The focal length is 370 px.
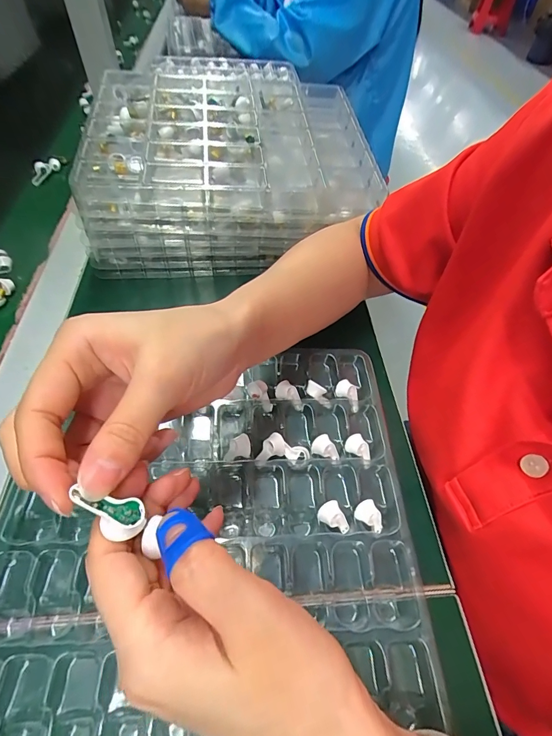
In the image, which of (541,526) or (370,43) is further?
(370,43)

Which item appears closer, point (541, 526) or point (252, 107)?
point (541, 526)

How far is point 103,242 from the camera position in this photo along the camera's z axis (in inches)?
14.51

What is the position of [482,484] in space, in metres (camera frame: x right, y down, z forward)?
(0.114, 0.065, 0.207)

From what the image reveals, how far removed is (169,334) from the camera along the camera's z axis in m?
0.169

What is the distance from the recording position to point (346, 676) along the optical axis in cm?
12.4

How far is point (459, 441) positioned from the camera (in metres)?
0.228

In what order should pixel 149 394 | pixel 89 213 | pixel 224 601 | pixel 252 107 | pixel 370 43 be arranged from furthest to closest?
pixel 370 43 > pixel 252 107 > pixel 89 213 > pixel 149 394 > pixel 224 601

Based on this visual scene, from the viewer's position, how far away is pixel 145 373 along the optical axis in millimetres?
155

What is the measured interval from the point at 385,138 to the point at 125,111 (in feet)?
2.361

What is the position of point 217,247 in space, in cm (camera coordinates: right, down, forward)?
(-6.1, -12.5, 38.9)

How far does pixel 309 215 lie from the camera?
37.9cm

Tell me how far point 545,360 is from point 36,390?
244 mm

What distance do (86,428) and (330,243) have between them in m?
0.238

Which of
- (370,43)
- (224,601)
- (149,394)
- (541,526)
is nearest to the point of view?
(224,601)

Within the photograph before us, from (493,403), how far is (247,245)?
0.276 meters

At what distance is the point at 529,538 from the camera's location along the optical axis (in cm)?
18.4

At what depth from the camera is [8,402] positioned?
0.303m

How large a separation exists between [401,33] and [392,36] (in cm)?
2.3

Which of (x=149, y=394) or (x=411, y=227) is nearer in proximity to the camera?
(x=149, y=394)

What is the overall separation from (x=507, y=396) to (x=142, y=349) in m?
0.197

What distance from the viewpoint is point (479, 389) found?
0.222 metres

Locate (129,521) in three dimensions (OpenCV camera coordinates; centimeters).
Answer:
(-5.6, 5.9, 14.4)
